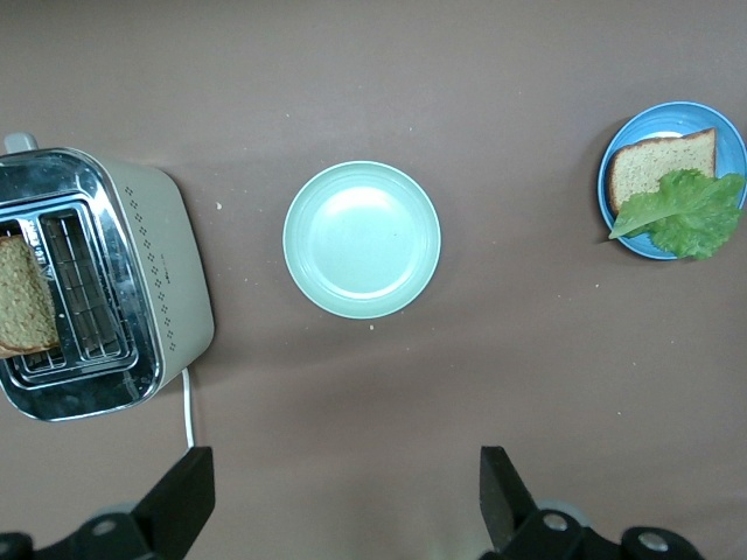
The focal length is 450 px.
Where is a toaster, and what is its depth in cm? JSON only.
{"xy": [163, 292], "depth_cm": 45.5}
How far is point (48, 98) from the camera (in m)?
0.552
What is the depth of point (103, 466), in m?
0.626
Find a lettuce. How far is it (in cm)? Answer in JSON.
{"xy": [690, 209], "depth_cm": 56.7}
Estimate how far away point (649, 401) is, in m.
0.646
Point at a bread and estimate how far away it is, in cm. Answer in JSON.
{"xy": [648, 169], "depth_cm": 57.8}
